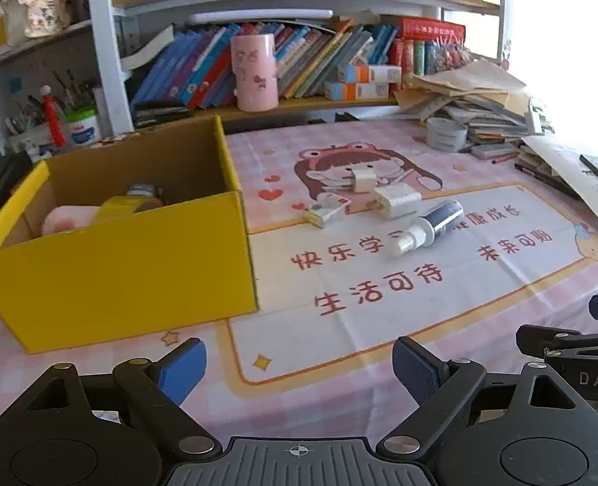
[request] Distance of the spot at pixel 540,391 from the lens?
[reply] Somewhere near 2.9in.
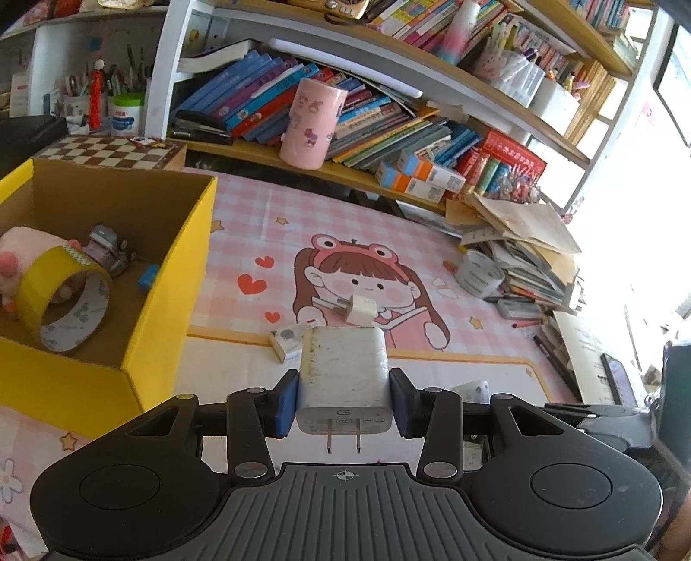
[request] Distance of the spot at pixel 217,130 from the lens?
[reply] Somewhere near 20.3in.
